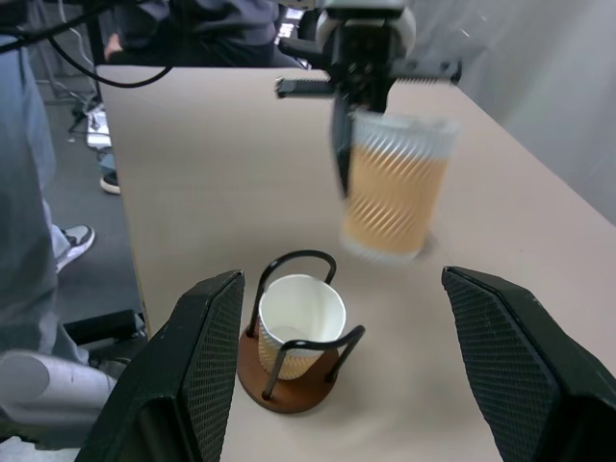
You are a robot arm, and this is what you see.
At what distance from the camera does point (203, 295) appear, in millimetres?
81

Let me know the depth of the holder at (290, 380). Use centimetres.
34.4

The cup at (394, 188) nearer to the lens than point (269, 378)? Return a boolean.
true

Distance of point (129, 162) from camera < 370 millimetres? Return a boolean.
false

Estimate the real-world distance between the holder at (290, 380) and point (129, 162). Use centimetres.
35.4

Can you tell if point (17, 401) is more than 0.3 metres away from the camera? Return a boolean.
true

